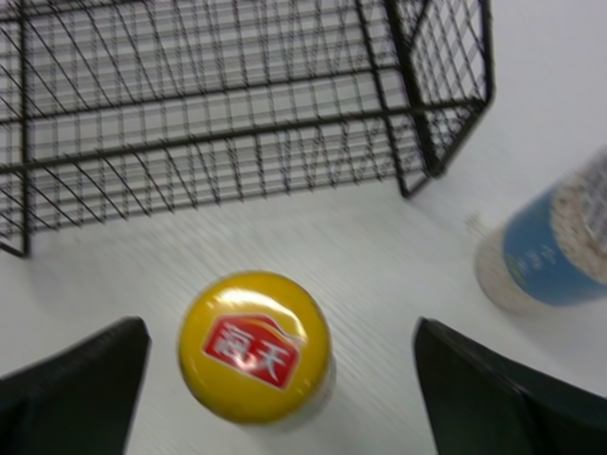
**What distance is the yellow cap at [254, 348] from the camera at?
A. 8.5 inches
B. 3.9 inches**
B.

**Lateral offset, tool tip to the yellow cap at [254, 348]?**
Left 0.2 inches

